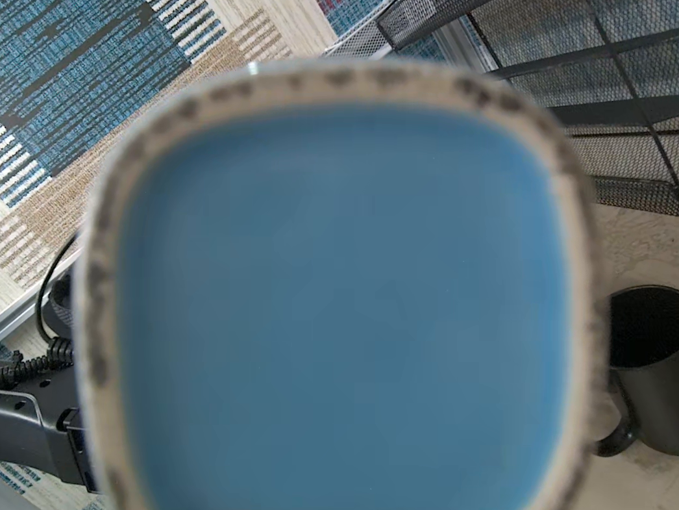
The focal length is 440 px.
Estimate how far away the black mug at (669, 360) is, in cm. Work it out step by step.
Actual size: about 12.0 cm
Opposite edges: (669, 288), (669, 454)
Size in pixels = 454 - 288 = 166 px
Depth = focal length * actual size / size in pixels = 440 * 12.0 / 166 = 31.8 cm
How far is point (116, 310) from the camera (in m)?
0.049
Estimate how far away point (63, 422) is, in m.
0.284
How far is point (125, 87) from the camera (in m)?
0.638
